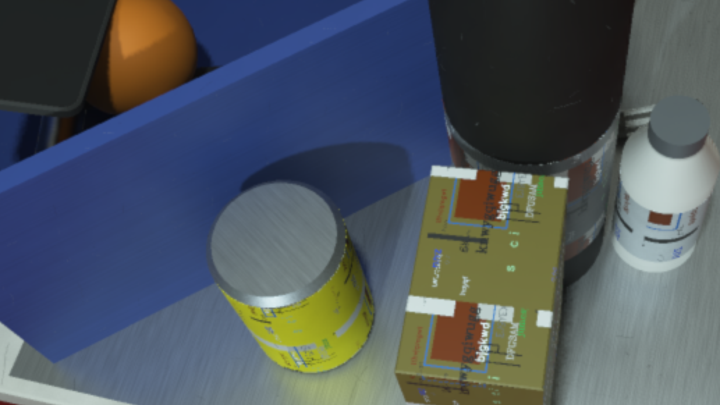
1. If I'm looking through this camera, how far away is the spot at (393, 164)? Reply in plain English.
The camera's distance to the spot at (393, 164) comes out to 62.8 cm.
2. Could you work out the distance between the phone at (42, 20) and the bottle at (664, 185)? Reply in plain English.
The Euclidean distance from the phone at (42, 20) to the bottle at (664, 185) measures 36.1 cm.
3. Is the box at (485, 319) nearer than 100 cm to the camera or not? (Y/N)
Y
